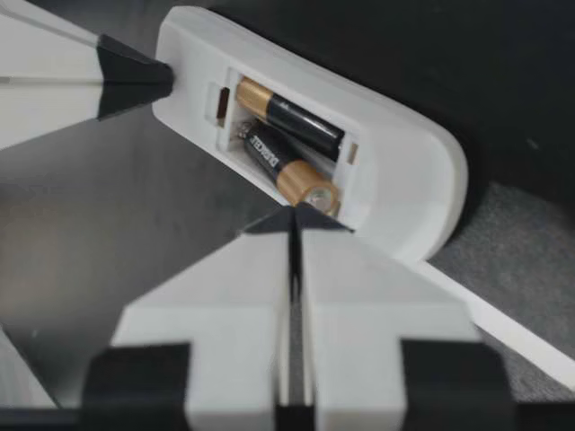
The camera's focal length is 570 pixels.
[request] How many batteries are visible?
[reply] There are two batteries visible.
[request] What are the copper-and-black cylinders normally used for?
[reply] Powering small electronic devices
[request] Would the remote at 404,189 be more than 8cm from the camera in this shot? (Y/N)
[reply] Y
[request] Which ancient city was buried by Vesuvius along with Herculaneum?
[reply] Pompeii
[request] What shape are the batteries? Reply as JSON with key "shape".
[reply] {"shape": "cylinder"}
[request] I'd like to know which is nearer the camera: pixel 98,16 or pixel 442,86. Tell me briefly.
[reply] The nearer one is pixel 442,86.
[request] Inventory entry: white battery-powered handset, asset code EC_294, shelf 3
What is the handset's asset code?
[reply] The handset's asset code is EC_294.
